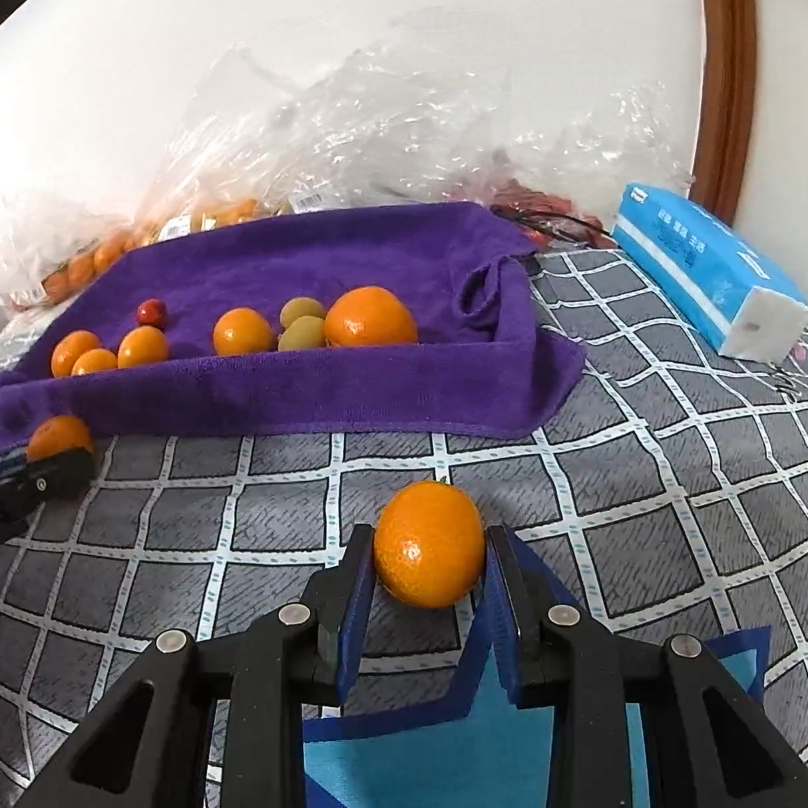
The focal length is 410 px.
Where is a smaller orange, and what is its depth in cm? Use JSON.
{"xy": [428, 545], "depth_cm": 10.2}
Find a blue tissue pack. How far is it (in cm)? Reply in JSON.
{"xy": [708, 265], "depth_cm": 19.6}
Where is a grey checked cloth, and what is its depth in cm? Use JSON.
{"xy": [655, 459], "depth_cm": 14.7}
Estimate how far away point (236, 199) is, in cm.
34.5
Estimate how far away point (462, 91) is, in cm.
22.9
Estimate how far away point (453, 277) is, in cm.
25.2
